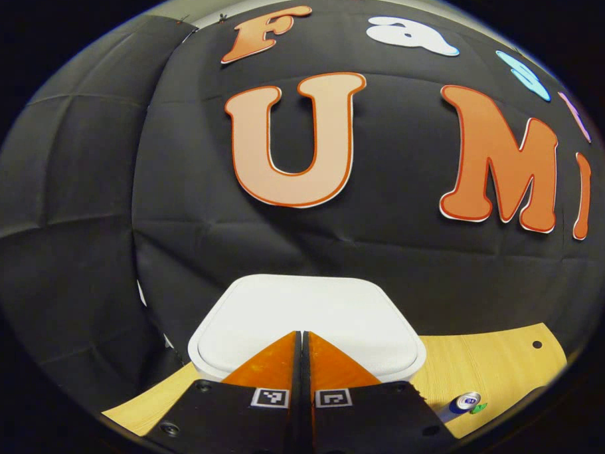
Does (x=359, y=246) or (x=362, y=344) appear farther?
(x=359, y=246)

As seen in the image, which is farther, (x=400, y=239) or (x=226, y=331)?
(x=400, y=239)

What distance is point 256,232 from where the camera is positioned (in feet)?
1.658

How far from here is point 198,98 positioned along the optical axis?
46.6 centimetres

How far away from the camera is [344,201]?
422 millimetres

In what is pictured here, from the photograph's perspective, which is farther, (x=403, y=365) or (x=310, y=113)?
(x=310, y=113)

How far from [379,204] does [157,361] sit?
943mm

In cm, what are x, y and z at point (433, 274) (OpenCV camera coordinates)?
(28.7, 11.6, 38.9)

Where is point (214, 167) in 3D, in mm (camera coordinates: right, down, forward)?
(-228, -178, 501)

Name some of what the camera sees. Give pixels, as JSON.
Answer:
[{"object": "white desktop bin", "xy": [301, 308]}, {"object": "pop can", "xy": [464, 402]}]

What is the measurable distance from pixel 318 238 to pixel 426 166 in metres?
0.287

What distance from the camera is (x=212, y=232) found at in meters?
0.527

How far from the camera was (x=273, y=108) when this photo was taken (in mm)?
426

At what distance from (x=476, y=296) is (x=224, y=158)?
747 mm

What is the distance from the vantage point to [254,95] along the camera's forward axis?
0.427 metres

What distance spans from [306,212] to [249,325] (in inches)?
12.47

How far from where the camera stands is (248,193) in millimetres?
502

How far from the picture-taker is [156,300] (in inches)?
22.33
